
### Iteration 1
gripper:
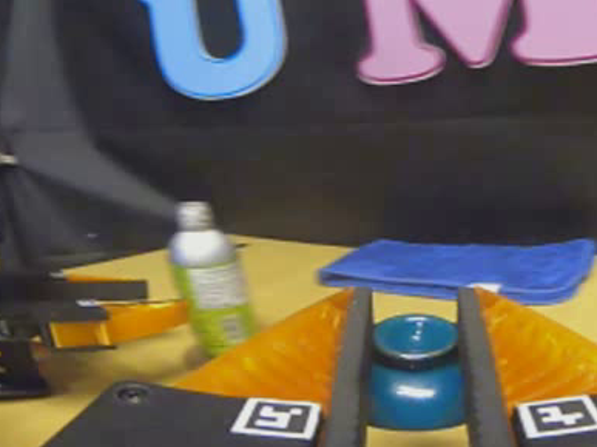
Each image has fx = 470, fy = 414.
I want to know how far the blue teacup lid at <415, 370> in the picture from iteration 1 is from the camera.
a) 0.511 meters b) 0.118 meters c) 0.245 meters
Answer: b

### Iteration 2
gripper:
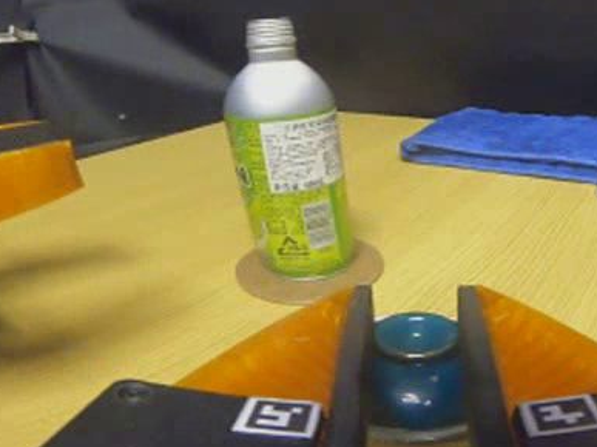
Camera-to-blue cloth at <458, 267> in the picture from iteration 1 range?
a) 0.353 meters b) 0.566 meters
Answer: b
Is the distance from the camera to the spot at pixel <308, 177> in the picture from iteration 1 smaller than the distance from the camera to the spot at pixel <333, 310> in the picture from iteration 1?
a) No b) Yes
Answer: a
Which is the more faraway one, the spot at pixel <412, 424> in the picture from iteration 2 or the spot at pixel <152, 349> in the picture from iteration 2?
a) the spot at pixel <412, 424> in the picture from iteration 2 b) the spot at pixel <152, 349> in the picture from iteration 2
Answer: b
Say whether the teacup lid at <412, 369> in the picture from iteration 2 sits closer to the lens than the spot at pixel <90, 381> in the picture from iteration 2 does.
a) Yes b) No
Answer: a
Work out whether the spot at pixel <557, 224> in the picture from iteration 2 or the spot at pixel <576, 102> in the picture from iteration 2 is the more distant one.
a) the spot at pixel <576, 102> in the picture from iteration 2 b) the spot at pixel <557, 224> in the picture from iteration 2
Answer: a
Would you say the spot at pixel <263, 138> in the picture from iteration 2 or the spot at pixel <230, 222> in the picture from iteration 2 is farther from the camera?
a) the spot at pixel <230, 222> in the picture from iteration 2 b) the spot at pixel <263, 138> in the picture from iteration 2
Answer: a
